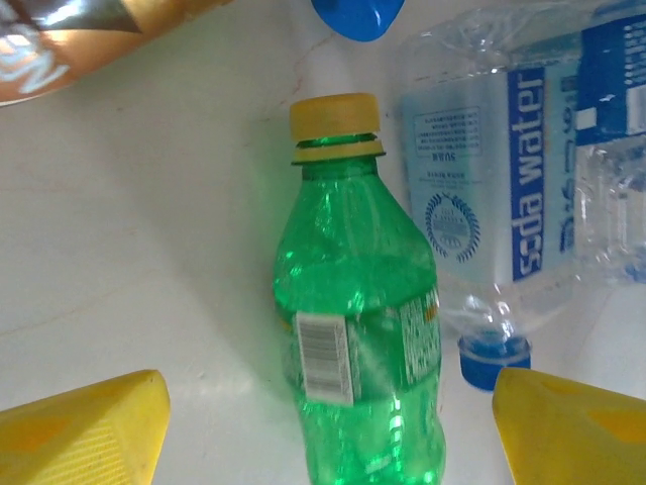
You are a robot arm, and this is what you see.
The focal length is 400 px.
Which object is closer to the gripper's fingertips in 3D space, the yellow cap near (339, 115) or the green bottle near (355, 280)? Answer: The green bottle.
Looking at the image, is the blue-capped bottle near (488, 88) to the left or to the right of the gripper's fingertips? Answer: Right.
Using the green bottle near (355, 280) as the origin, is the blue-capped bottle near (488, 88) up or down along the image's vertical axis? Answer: Up.
